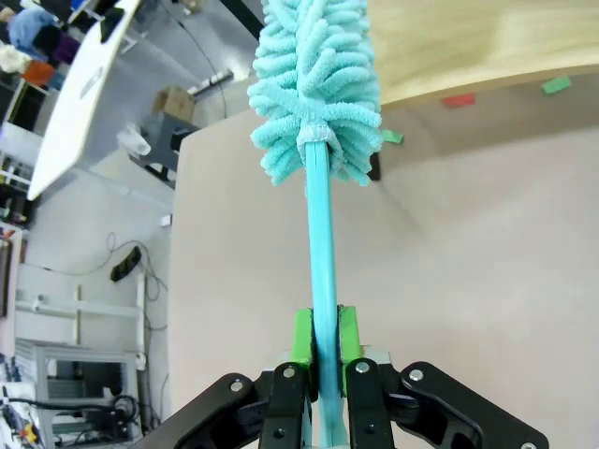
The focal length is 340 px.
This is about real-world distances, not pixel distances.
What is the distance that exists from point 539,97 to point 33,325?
393.6 centimetres

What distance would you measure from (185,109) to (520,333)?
7.436ft

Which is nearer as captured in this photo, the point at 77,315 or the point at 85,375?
the point at 85,375

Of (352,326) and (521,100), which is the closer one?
(352,326)

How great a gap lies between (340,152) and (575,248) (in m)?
0.35

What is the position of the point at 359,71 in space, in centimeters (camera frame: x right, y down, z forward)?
(2.4, -6.8, 13.4)

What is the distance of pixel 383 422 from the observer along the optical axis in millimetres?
78

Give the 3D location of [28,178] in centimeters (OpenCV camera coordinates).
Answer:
(-387.9, -73.8, 361.1)

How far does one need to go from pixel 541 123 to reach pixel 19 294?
1910 millimetres

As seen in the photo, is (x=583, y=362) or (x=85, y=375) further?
(x=85, y=375)

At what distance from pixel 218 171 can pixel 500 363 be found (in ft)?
1.77

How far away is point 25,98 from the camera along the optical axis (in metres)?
4.04

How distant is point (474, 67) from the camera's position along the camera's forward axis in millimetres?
259

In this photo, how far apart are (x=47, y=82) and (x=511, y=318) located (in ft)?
18.13

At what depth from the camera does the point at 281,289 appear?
0.48 m

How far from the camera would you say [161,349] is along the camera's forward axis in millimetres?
1738

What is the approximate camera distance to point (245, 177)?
568mm

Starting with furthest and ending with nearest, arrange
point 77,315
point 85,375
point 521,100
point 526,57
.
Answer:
point 77,315, point 85,375, point 521,100, point 526,57

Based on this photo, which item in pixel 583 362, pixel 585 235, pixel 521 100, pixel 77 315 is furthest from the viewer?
pixel 77 315

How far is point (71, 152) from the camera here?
3.392ft

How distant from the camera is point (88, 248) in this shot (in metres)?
2.40

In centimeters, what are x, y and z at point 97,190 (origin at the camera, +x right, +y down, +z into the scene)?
(-179.2, -35.0, 256.1)

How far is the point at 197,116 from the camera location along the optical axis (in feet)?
7.00
